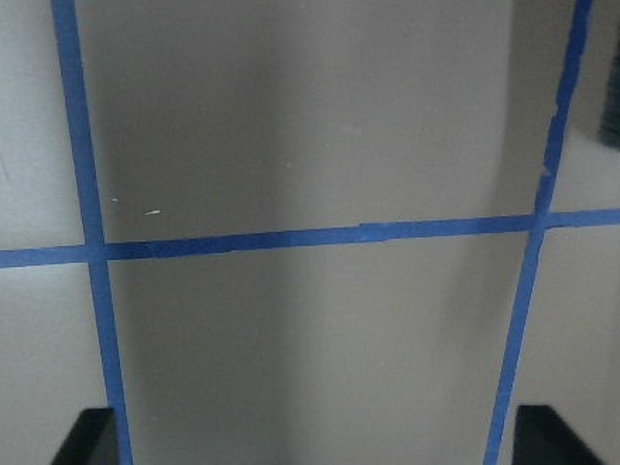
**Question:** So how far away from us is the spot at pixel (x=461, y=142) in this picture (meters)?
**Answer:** 0.348m

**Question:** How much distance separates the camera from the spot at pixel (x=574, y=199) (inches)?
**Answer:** 14.8in

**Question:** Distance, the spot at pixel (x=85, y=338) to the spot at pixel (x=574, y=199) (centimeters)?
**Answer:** 28.1cm

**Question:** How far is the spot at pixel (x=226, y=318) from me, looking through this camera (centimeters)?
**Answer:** 36.8cm

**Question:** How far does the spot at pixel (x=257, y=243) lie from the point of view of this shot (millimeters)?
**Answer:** 352mm

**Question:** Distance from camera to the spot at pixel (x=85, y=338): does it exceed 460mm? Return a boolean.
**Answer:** false

